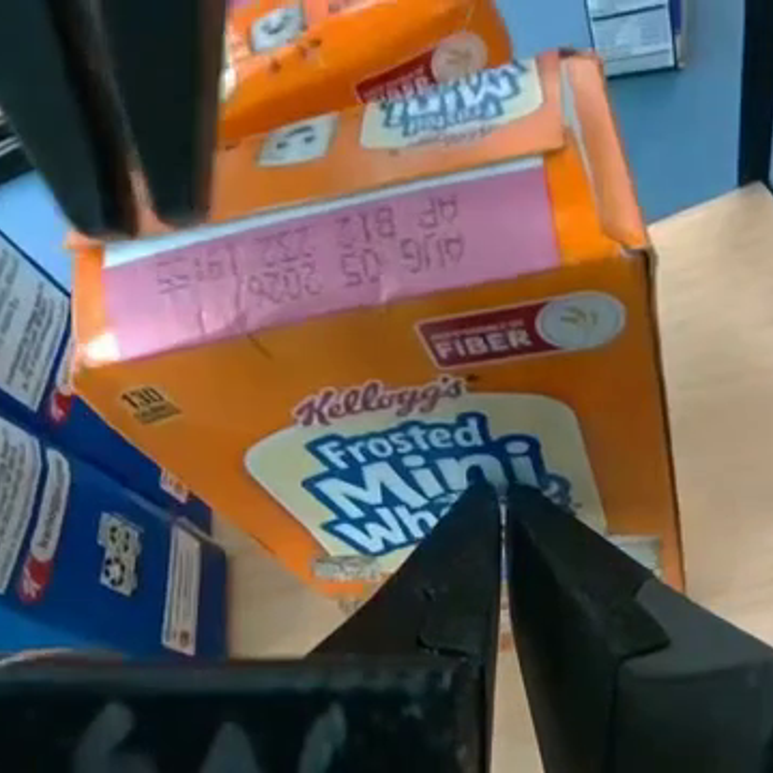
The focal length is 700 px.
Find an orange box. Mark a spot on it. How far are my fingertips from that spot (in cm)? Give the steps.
Where the fingertips would meet: at (502, 514), depth ≈ 11.0 cm
Orange box: at (372, 344), depth ≈ 8.0 cm
Ahead = object depth - fingertip depth = 8.0 - 11.0 = -3.0 cm
Right of the fingertips ≈ -1.8 cm
Down from the fingertips ≈ -2.5 cm
Straight-line distance = √(ahead² + right² + down²) = √((-3.0)² + (-1.8)² + (-2.5)²) = 4.3 cm
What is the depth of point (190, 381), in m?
0.085
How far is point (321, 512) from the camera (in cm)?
11.0
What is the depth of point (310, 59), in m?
0.112
